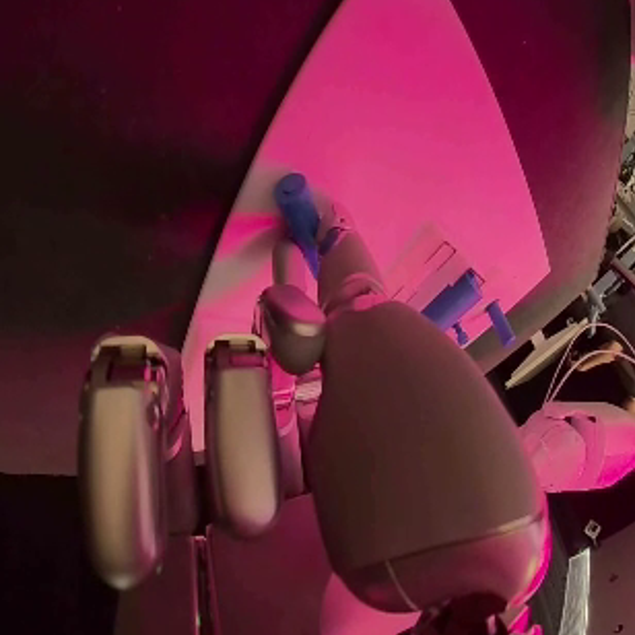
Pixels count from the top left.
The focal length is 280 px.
Q: How far does the camera sit from the point at (260, 252)? (in cm)
A: Depth: 13.2 cm.
Q: Between the point at (487, 114) and the point at (493, 139), how far is it? (in cm)
A: ~1.7 cm
Q: distance camera the point at (159, 332)
(in cm)
A: Somewhere near 15.0 cm.
Q: Can you tell if the point at (244, 42) is closer to the camera than the point at (332, 178)?
A: Yes.
Q: Which one's further back, the point at (520, 231) or the point at (487, 114)?
A: The point at (520, 231) is farther.
Q: How far do you reckon the point at (332, 178) is from the point at (260, 252)? (in cm)
A: 4.5 cm
Q: From this vantage point, how far off is the point at (493, 139)? (in cm)
A: It's about 12.1 cm away.
Q: Please estimate how far the point at (244, 42) lies from the point at (520, 231). (in cm)
A: Around 23.1 cm, point to point.
